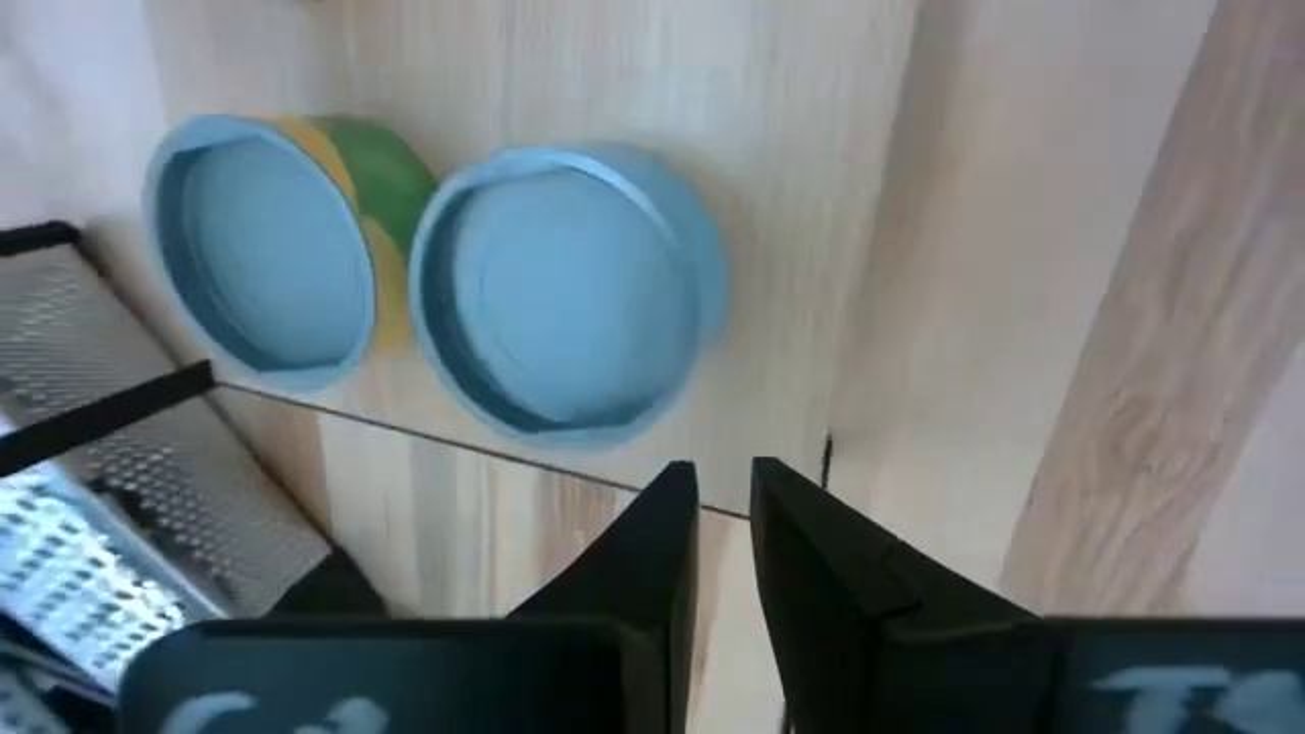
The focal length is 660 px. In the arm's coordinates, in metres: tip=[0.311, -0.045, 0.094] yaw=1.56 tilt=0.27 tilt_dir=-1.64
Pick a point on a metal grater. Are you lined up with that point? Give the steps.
Metal grater: pixel (155, 539)
Spot straight below the gripper: (766, 374)
Gap right in the picture ≈ -0.221 m
Gap up in the picture ≈ -0.083 m
Picture right, in the arm's axes = (cos(yaw), sin(yaw)) = (cos(1.56), sin(1.56)) = (0.011, 1.000)
Picture up, in the arm's axes = (-sin(yaw), cos(yaw)) = (-1.000, 0.011)
Move = gap right · picture right + gap up · picture up = -0.221 · (0.011, 1.000) + (-0.083) · (-1.000, 0.011) = (0.081, -0.222) m
New position = tip + move = (0.311, -0.045) + (0.081, -0.222) = (0.392, -0.267) m
Length of the move = √(0.081² + (-0.222)²) = 0.236 m
Lined up (within 0.02 m)? 0.236 ≥ 0.02, so no
